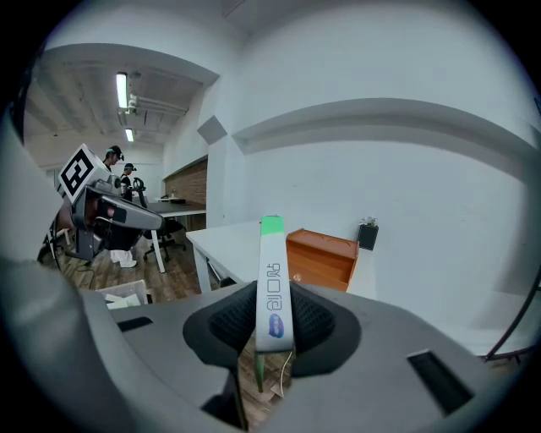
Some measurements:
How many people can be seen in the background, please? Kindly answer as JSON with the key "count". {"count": 2}
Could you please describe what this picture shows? A gripper holds a slim white and green box in a white-walled room, with an orange-brown box on a white table beyond it.
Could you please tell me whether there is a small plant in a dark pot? Yes, there is a small plant in a dark pot.
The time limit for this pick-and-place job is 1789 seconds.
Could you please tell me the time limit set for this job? 1789 seconds
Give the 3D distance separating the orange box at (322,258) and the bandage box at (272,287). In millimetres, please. 478
